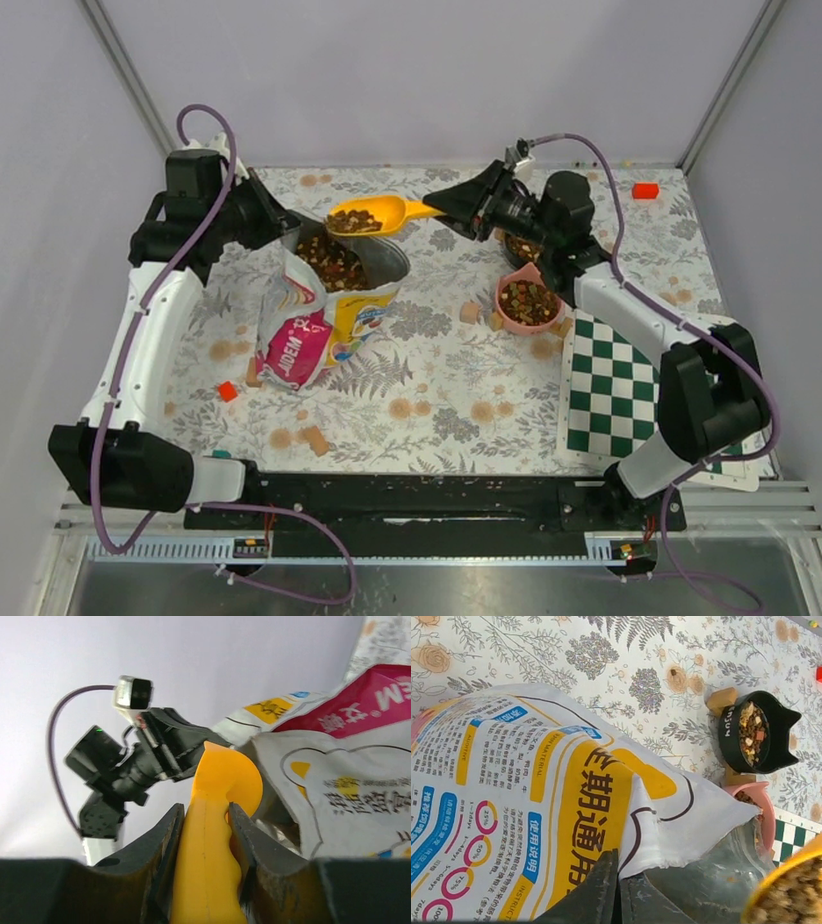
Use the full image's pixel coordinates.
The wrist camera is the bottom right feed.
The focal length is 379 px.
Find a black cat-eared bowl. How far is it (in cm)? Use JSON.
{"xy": [758, 733], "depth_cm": 59.5}
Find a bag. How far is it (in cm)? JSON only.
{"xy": [512, 798], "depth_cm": 19.6}
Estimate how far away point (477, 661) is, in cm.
38.5
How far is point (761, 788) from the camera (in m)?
0.560
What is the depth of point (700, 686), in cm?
56.9
